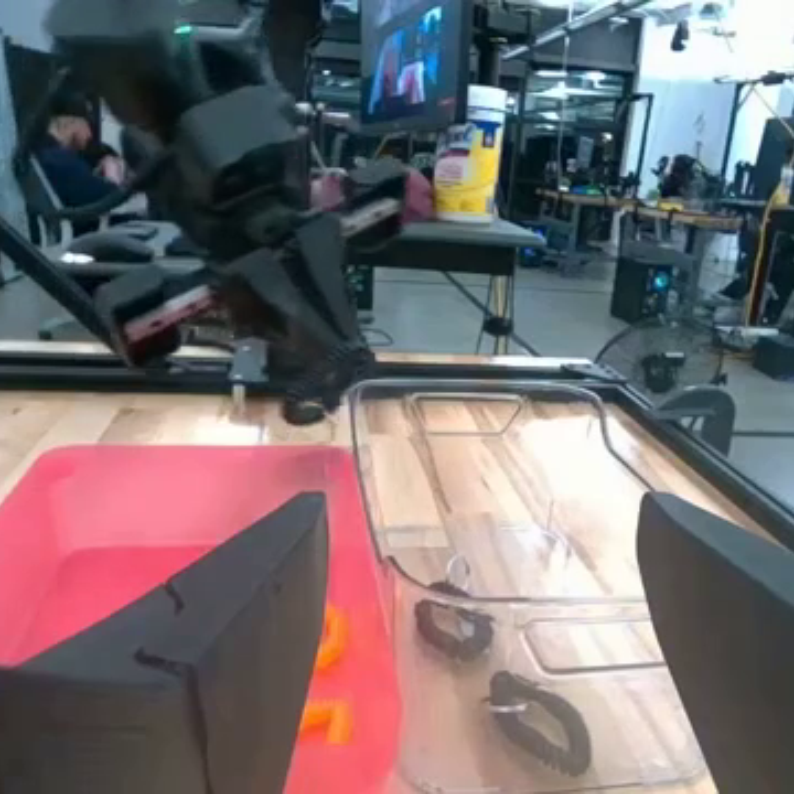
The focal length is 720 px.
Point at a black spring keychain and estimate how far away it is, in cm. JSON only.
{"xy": [519, 693], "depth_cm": 36.0}
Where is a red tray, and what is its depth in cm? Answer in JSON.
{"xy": [115, 510], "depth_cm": 44.3}
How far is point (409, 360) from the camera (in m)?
0.85
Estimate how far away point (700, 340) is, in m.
3.16
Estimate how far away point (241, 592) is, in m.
0.07
